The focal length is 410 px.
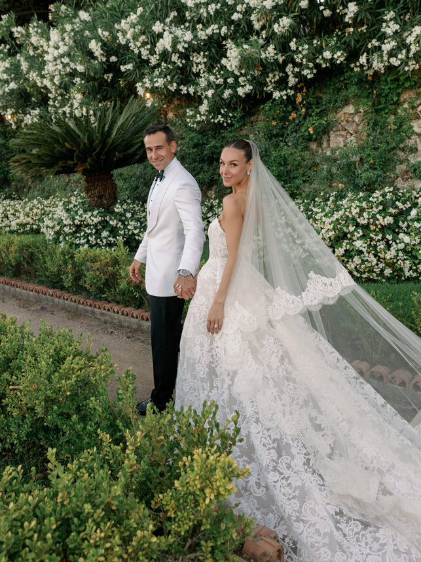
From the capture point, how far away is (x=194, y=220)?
2.92 metres

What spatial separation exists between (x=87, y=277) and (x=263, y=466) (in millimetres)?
4146

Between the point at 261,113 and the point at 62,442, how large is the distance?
27.3ft

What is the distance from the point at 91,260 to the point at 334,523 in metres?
4.68

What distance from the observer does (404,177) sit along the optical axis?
23.5 ft

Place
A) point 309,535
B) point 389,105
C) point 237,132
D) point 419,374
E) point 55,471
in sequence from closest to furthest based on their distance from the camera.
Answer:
point 55,471, point 309,535, point 419,374, point 389,105, point 237,132

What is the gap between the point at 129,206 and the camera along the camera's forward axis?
812cm

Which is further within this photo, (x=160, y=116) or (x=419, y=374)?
(x=160, y=116)

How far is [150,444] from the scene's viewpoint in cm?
177

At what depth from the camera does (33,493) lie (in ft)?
4.87

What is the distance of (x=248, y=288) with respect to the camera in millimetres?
2574

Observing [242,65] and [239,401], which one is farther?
[242,65]

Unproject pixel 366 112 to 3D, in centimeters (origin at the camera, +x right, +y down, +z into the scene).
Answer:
(290, -312, 740)

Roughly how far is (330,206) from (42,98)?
9.94m

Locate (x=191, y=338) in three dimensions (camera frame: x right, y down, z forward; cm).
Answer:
(-12, 38, 275)

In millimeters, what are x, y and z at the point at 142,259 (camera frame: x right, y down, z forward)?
(-581, -193, 3537)

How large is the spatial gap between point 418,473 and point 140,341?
332 centimetres

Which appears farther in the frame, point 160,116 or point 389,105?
point 160,116

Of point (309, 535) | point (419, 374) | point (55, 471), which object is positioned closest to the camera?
point (55, 471)

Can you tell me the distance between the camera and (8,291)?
7091 mm

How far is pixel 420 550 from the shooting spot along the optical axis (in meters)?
1.93

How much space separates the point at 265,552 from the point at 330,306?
4.31ft

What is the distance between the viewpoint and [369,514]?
206 cm
